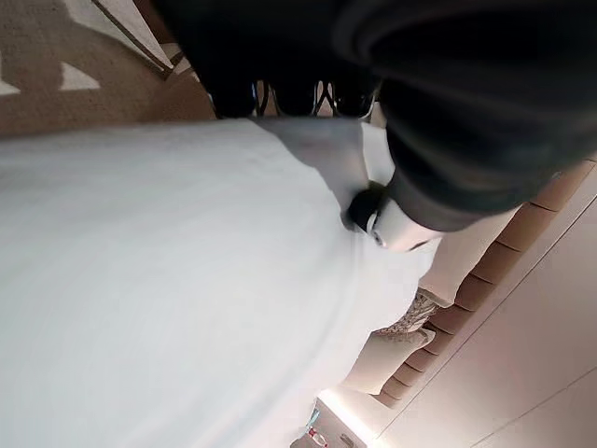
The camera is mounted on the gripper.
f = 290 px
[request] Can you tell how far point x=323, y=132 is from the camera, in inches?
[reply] Looks like 4.5 inches.
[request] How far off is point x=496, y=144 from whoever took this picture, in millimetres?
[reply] It's about 61 millimetres away.
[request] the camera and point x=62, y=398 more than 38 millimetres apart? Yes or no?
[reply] Yes.
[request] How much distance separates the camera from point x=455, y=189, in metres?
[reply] Approximately 0.077 metres.
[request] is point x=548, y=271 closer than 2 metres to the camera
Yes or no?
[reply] Yes.
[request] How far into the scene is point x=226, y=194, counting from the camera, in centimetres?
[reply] About 11.0 centimetres.
